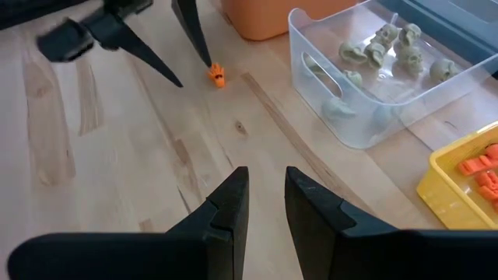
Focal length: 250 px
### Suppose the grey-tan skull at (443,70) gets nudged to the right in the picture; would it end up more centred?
no

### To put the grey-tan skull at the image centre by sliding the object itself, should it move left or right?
left

